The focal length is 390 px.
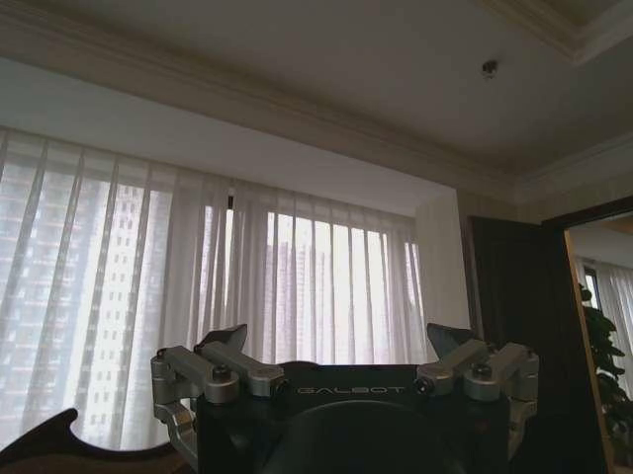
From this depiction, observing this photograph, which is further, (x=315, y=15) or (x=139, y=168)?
(x=139, y=168)

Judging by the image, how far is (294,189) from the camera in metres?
2.843

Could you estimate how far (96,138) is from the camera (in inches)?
85.41

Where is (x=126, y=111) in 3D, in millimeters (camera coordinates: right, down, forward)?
(-937, -631, 1862)

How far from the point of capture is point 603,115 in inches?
87.95

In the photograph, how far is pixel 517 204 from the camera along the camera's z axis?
304.3cm

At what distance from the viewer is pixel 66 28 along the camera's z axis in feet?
5.264

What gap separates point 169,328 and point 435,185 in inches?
76.99

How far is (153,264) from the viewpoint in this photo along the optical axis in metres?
2.422

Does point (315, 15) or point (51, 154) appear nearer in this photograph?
point (315, 15)

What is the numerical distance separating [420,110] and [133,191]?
6.001 ft

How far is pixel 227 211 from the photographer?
110.89 inches

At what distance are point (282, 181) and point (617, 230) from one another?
2423 mm

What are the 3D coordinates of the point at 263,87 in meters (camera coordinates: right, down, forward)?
(-0.298, -0.806, 2.025)

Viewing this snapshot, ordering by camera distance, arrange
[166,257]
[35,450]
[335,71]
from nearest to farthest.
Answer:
[35,450] < [335,71] < [166,257]

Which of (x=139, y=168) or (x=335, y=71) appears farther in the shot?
(x=139, y=168)

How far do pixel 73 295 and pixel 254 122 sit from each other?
1.397 metres

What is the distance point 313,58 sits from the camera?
6.035 ft

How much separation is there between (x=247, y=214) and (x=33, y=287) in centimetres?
136.1

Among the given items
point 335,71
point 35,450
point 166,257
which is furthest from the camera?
point 166,257

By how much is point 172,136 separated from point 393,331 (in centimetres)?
227.6

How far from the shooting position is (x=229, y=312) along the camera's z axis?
261.3cm

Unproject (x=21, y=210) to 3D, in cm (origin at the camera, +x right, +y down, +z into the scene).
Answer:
(-165.3, -17.3, 212.7)
